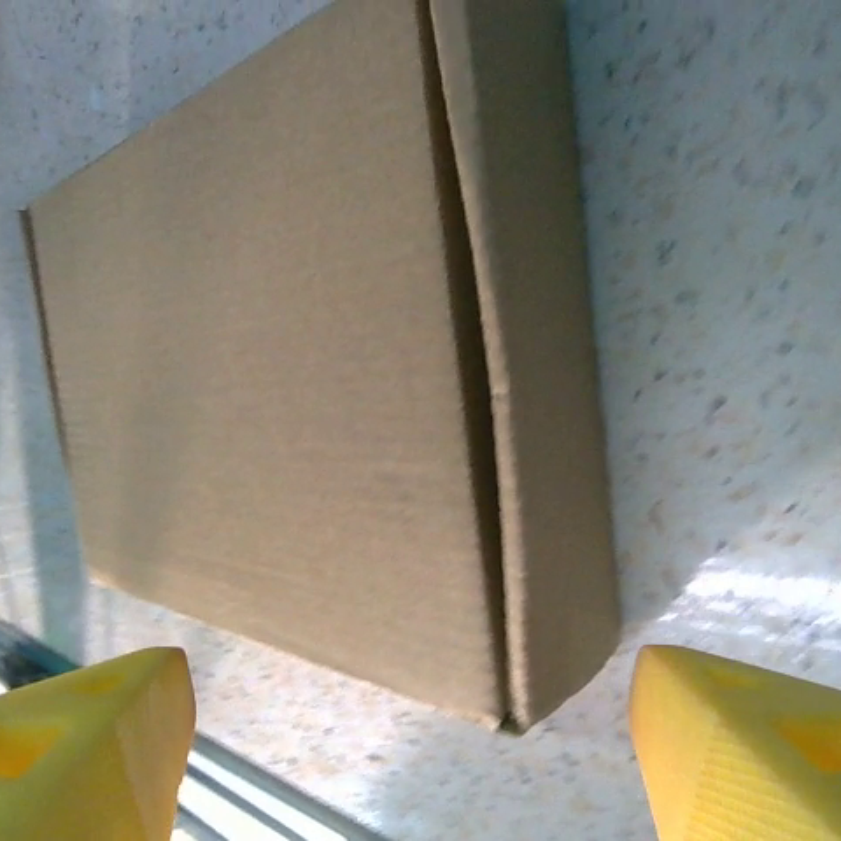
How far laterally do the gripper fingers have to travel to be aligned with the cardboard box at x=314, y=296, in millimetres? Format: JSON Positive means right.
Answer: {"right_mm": -20}
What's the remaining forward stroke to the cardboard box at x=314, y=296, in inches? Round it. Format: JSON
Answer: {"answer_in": 3}
